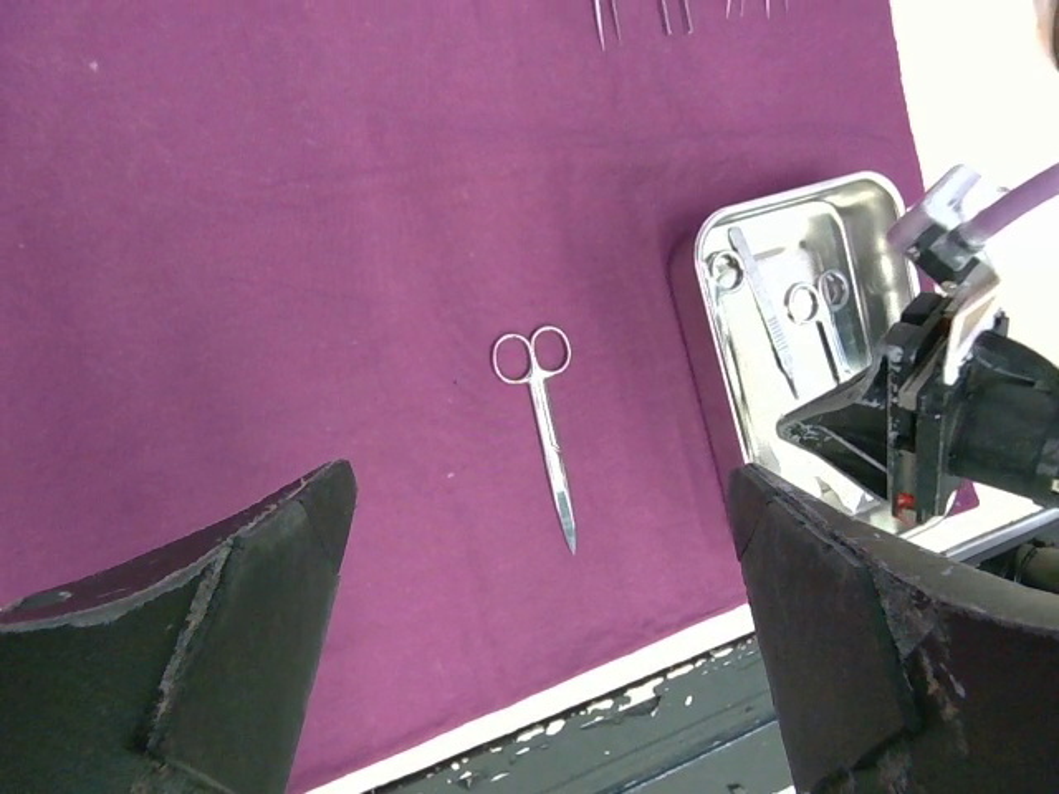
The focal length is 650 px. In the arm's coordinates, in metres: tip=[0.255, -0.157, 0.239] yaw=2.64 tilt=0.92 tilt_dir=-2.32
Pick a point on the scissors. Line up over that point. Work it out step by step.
Scissors: pixel (538, 373)
Spot straight below the gripper: (422, 436)
Error right in the picture: about 0.069 m
Error up in the picture: about 0.037 m
Picture right, in the arm's axes = (cos(yaw), sin(yaw)) = (cos(2.64), sin(2.64)) = (-0.877, 0.481)
Picture up, in the arm's axes = (-sin(yaw), cos(yaw)) = (-0.481, -0.877)
Move = error right * picture right + error up * picture up = 0.069 * (-0.877, 0.481) + 0.037 * (-0.481, -0.877) = (-0.078, 0.001) m
Goal = tip + move = (0.255, -0.157) + (-0.078, 0.001) = (0.177, -0.156) m
Distance to move = sqrt((-0.078)^2 + 0.001^2) = 0.078 m
Lined up to begin with (within 0.02 m)? 0.078 >= 0.02, so no
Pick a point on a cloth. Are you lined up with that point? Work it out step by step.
Cloth: pixel (285, 210)
Spot straight below the gripper: (422, 436)
Error right in the picture: about -0.072 m
Error up in the picture: about 0.119 m
Picture right, in the arm's axes = (cos(yaw), sin(yaw)) = (cos(2.64), sin(2.64)) = (-0.877, 0.481)
Picture up, in the arm's axes = (-sin(yaw), cos(yaw)) = (-0.481, -0.877)
Move = error right * picture right + error up * picture up = -0.072 * (-0.877, 0.481) + 0.119 * (-0.481, -0.877) = (0.006, -0.139) m
Goal = tip + move = (0.255, -0.157) + (0.006, -0.139) = (0.261, -0.296) m
Distance to move = sqrt(0.006^2 + (-0.139)^2) = 0.139 m
Lined up (within 0.02 m)? 0.139 >= 0.02, so no
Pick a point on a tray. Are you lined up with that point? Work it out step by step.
Tray: pixel (806, 232)
Spot straight below the gripper: (422, 436)
Error right in the picture: about 0.261 m
Error up in the picture: about 0.136 m
Picture right, in the arm's axes = (cos(yaw), sin(yaw)) = (cos(2.64), sin(2.64)) = (-0.877, 0.481)
Picture up, in the arm's axes = (-sin(yaw), cos(yaw)) = (-0.481, -0.877)
Move = error right * picture right + error up * picture up = 0.261 * (-0.877, 0.481) + 0.136 * (-0.481, -0.877) = (-0.294, 0.006) m
Goal = tip + move = (0.255, -0.157) + (-0.294, 0.006) = (-0.039, -0.151) m
Distance to move = sqrt((-0.294)^2 + 0.006^2) = 0.294 m
Lined up (within 0.02 m)? 0.294 >= 0.02, so no
